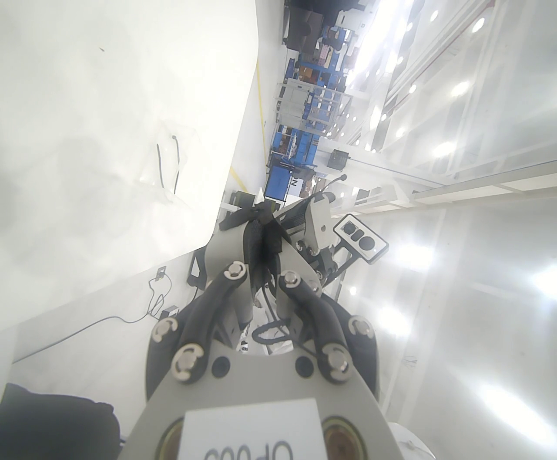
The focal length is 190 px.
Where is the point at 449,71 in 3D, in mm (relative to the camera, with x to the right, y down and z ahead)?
(4042, -3481, 4309)

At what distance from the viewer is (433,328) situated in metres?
4.01

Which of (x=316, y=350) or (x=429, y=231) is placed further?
(x=429, y=231)

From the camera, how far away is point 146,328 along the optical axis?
1752 millimetres

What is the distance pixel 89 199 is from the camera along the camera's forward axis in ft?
0.60

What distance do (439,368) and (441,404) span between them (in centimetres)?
58.1

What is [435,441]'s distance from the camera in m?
3.53

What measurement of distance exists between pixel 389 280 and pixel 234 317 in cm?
615.8

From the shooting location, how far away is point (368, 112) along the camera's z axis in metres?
5.43

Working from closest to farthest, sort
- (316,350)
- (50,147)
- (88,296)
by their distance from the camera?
(316,350) → (50,147) → (88,296)

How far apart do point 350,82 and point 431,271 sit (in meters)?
5.18

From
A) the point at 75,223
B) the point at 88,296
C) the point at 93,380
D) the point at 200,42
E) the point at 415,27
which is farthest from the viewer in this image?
the point at 415,27

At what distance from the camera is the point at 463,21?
3.91 m

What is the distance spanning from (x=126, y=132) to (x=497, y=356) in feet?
17.23

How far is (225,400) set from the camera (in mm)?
57

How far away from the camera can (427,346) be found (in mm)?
4020

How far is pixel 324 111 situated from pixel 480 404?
20.800ft

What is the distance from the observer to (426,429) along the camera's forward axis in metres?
3.70

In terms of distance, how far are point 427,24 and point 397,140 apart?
2.50m

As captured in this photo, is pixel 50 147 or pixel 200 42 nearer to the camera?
pixel 50 147

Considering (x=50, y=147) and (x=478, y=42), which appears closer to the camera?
(x=50, y=147)

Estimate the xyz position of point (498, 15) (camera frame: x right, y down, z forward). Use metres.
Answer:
(4.227, -3.914, 3.551)

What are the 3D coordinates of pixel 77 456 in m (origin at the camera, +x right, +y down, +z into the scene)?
(-0.481, 0.575, 0.489)
